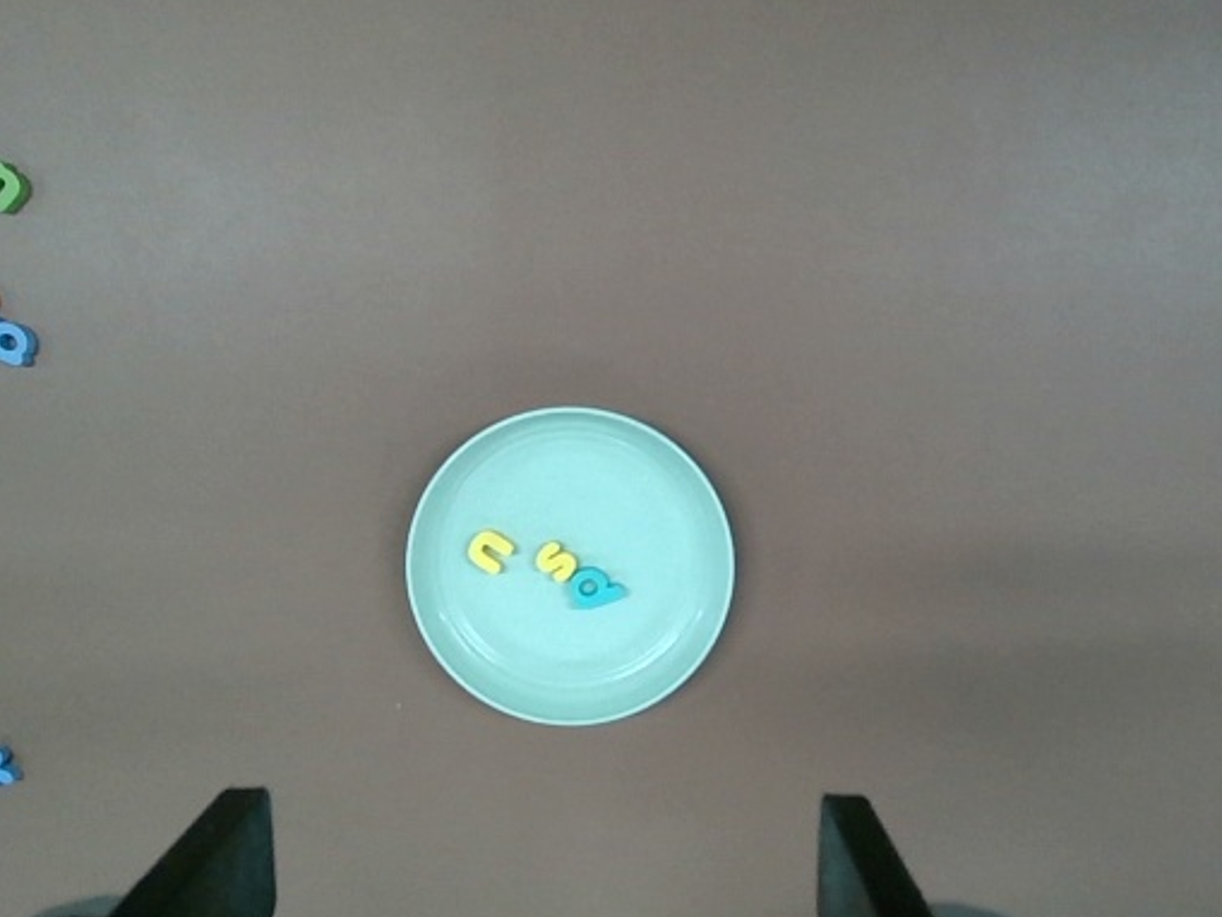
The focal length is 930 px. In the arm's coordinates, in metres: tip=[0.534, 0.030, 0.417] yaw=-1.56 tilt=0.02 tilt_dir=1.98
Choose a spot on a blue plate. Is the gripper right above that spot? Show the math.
Blue plate: at (596, 483)
Going straight down, the gripper lands at: (602, 491)
Offset right in the image ≈ -0.003 m
Offset up in the image ≈ 0.005 m
Image right, in the arm's axes = (cos(yaw), sin(yaw)) = (cos(-1.56), sin(-1.56)) = (0.011, -1.000)
Image up, in the arm's axes = (-sin(yaw), cos(yaw)) = (1.000, 0.011)
Move = offset right · image right + offset up · image up = -0.003 · (0.011, -1.000) + 0.005 · (1.000, 0.011) = (0.005, 0.003) m
New position = tip + move = (0.534, 0.030) + (0.005, 0.003) = (0.539, 0.033) m
Length of the move = √(0.005² + 0.003²) = 0.006 m
Lined up (within 0.02 m)? 0.006 < 0.02, so yes
